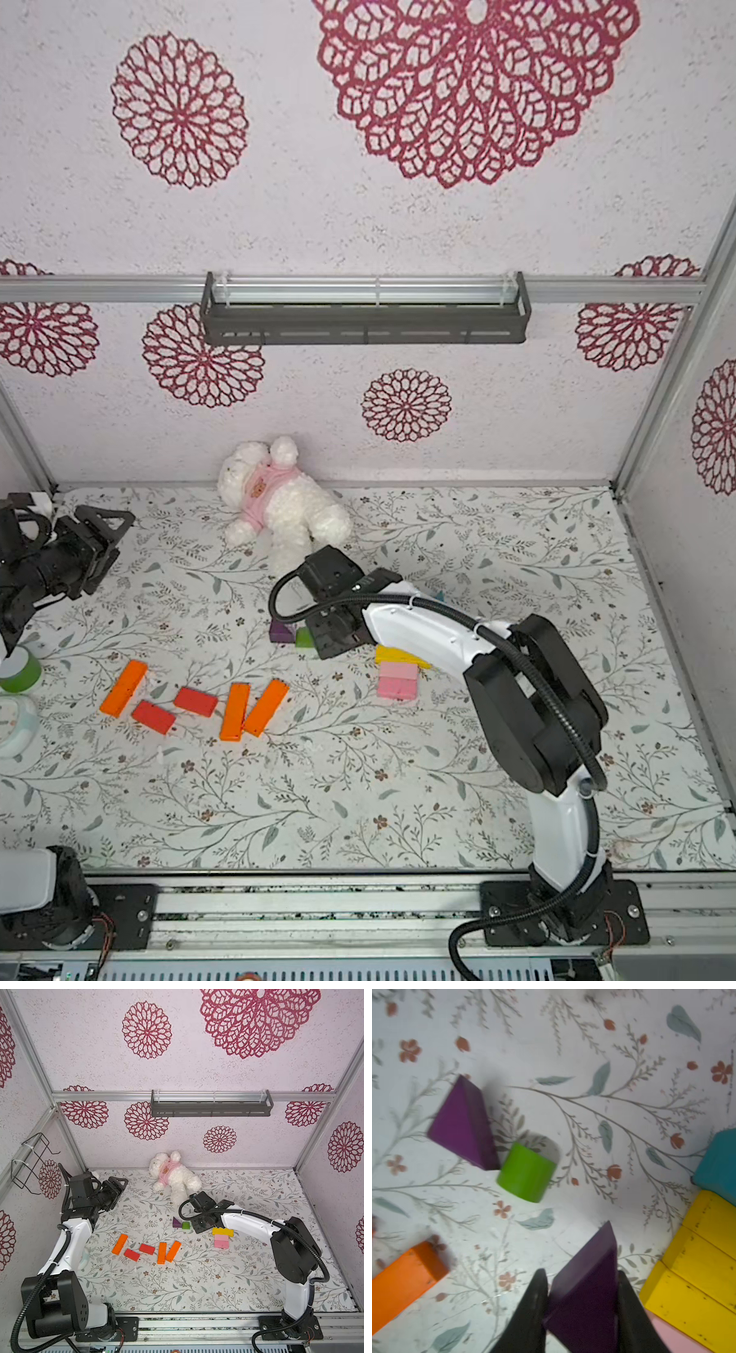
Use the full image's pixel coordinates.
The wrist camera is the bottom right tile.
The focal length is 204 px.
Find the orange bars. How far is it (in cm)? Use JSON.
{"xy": [377, 1291], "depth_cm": 13.8}
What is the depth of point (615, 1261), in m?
0.08
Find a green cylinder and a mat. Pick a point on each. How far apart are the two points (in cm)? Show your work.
Green cylinder: at (526, 1171), depth ≈ 13.6 cm
Mat: at (606, 1083), depth ≈ 15.5 cm
Difference in the image plane ≈ 8.4 cm
Depth difference = 15.5 − 13.6 = 1.9 cm
Straight-line distance = √(difference in the image plane² + depth difference²) = √(8.4² + 1.9²) = 8.6 cm
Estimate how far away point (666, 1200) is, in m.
0.16
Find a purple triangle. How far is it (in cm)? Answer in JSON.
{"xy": [585, 1297], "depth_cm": 7.8}
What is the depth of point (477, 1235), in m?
0.15
